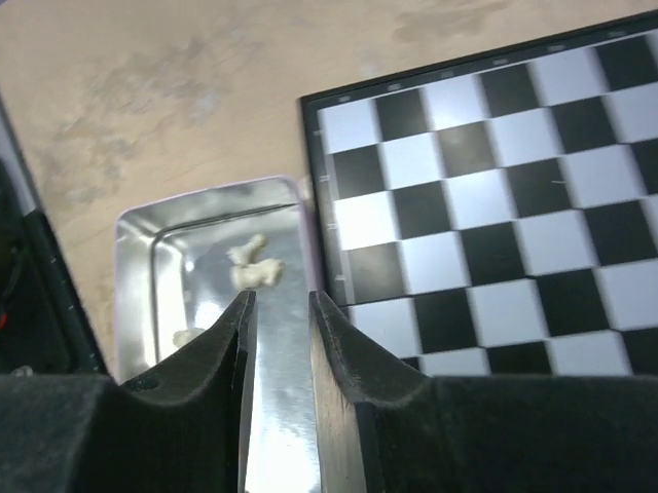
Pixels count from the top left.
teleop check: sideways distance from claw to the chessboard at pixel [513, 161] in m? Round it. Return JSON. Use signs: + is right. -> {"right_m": 0.13}
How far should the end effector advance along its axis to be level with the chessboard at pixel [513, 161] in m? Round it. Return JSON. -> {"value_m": 0.11}
